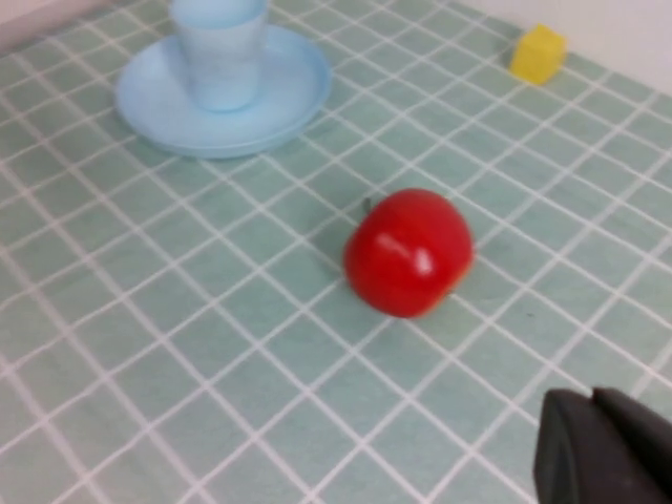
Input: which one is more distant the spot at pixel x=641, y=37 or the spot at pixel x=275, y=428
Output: The spot at pixel x=641, y=37.
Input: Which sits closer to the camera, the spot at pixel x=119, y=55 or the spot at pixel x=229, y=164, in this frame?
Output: The spot at pixel x=229, y=164, it seems.
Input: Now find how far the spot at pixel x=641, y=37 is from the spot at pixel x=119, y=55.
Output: Around 476 mm.
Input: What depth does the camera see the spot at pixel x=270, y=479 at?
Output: The spot at pixel x=270, y=479 sits about 355 mm away.
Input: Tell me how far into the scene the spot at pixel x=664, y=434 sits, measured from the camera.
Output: Around 94 mm.
